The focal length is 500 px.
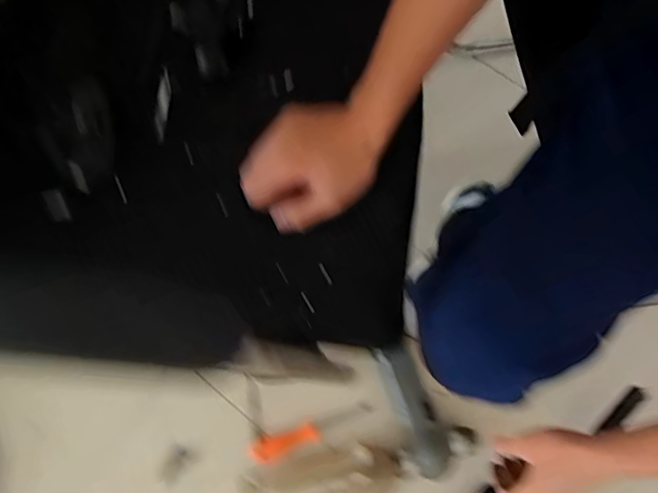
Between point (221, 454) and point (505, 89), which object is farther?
point (505, 89)

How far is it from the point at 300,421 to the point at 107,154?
0.541 meters

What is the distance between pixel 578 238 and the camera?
362 millimetres

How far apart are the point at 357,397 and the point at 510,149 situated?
77.2 centimetres

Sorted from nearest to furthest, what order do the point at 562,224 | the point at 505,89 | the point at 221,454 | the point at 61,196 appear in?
1. the point at 562,224
2. the point at 61,196
3. the point at 221,454
4. the point at 505,89

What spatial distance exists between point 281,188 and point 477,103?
0.957 metres

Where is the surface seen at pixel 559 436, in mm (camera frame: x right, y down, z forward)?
(215, 177, 467)

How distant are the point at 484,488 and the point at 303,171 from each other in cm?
60.3

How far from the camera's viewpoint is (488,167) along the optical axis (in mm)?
1273

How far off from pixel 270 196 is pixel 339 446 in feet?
1.686

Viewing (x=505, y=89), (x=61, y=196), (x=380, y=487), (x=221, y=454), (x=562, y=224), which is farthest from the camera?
(x=505, y=89)

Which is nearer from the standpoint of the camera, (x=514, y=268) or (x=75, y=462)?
(x=514, y=268)

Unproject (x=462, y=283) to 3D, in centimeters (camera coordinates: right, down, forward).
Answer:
(10.4, 2.9, 38.8)

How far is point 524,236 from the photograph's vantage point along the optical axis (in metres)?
0.382

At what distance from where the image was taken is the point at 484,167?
1273mm

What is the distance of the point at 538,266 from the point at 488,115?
960 millimetres

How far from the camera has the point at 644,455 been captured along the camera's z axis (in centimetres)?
39.5

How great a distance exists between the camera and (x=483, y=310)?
0.369 m

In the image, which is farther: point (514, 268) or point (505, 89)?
point (505, 89)

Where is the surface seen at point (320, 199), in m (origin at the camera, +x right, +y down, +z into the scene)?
(-0.007, -0.038, 0.404)

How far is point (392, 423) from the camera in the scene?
78.9 centimetres

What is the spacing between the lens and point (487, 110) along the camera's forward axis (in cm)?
122.7

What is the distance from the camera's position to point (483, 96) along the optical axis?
1.213m
